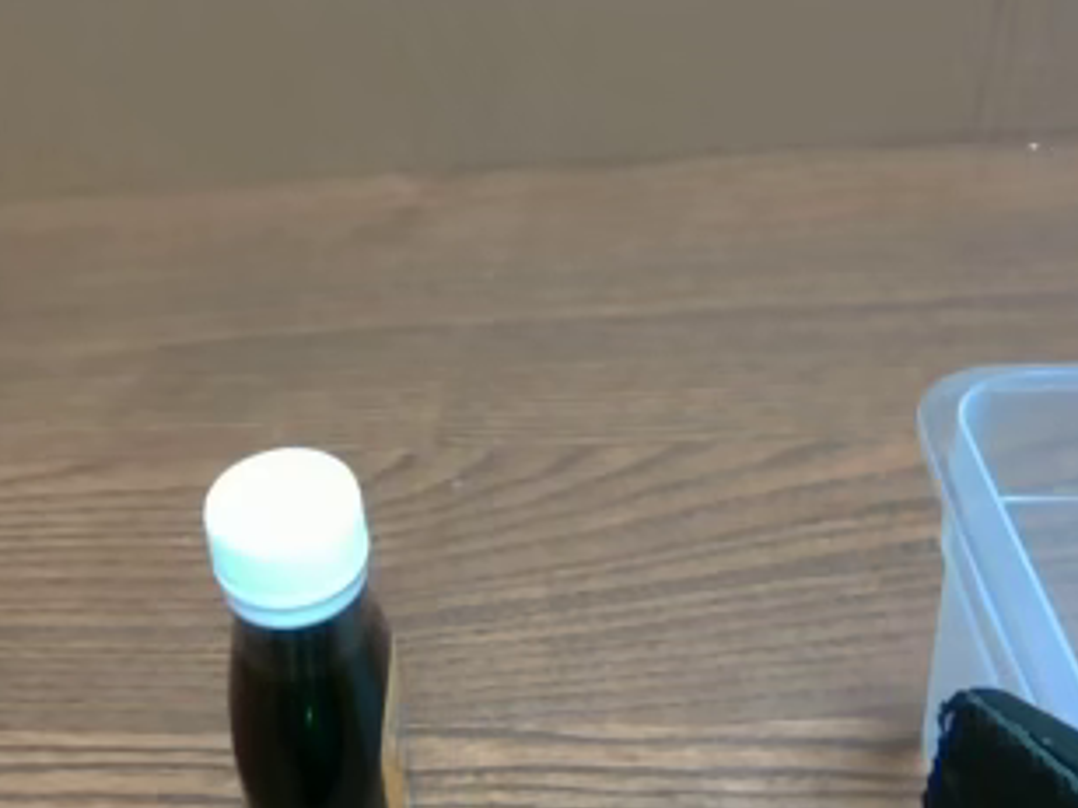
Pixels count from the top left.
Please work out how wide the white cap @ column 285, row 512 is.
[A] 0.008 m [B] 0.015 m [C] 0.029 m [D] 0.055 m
C
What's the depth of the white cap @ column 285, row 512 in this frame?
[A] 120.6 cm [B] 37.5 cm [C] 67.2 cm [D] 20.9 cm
D
